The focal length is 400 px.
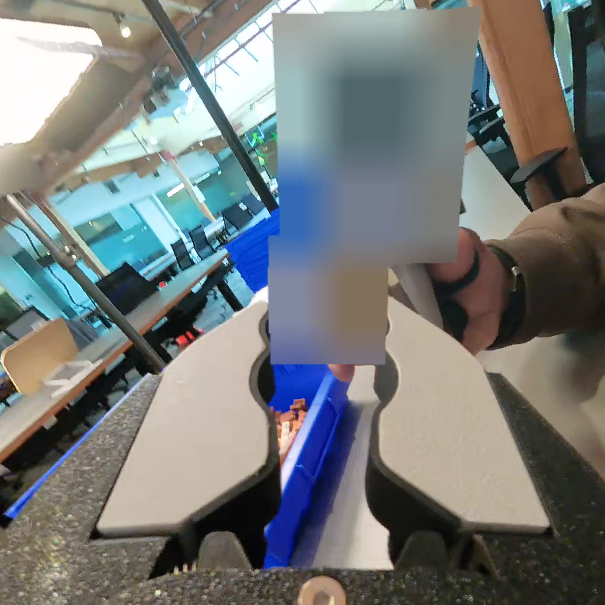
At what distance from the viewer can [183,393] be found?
88 mm

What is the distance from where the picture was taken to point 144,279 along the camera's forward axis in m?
3.516

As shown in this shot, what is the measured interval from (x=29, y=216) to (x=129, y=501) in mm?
861

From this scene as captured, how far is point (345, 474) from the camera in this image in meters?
0.330

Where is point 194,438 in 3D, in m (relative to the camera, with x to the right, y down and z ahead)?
(-0.021, 0.027, 0.076)

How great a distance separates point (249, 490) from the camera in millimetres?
67

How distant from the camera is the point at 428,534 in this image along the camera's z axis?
2.23 inches

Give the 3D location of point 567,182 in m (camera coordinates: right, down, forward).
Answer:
(1.010, -0.442, 1.482)

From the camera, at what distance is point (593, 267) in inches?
10.79

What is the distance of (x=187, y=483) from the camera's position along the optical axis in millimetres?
67

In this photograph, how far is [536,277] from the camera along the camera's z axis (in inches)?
10.49

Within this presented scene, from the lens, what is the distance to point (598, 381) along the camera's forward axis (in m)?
0.273

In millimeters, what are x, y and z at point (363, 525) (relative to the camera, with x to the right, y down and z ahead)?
(45, 166, 277)
